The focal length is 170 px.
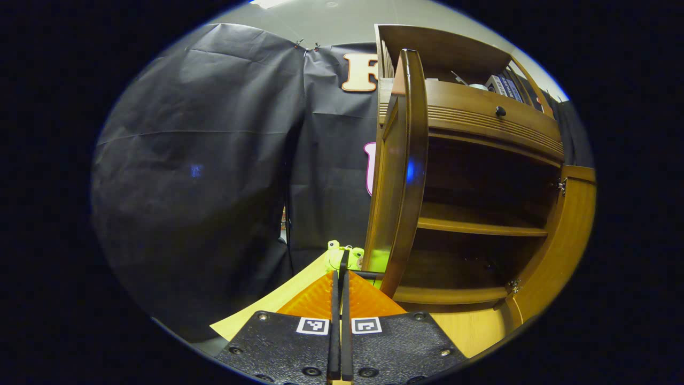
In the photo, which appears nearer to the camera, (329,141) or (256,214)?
(256,214)

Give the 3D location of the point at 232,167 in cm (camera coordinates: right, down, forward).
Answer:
(-33.1, -9.3, 43.4)

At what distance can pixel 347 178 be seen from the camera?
68.4 cm

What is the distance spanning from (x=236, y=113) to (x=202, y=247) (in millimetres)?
479

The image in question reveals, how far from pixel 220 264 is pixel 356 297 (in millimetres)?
559

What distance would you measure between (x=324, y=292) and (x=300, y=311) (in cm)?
2.7

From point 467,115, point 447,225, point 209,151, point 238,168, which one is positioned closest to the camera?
point 467,115

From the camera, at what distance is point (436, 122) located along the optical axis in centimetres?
23.9

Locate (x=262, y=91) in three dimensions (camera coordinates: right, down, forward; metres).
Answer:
(-0.285, -0.416, 0.458)

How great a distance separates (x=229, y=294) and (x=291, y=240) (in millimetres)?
392

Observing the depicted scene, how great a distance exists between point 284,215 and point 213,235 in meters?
0.329

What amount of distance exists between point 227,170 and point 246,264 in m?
0.387

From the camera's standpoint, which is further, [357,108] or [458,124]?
[357,108]

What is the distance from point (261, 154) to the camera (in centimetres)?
51.7

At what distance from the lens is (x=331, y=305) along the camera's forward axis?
8.2 centimetres

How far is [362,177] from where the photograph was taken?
0.677 metres

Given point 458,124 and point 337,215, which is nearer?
point 458,124

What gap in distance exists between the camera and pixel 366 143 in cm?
66.1

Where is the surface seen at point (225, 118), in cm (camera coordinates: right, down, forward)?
(-35.2, -25.9, 37.7)

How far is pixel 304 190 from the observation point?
2.250ft

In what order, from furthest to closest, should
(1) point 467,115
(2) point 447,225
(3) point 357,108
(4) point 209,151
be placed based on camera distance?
1. (3) point 357,108
2. (4) point 209,151
3. (2) point 447,225
4. (1) point 467,115

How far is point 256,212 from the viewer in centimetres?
54.4

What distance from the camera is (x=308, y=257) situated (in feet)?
2.412
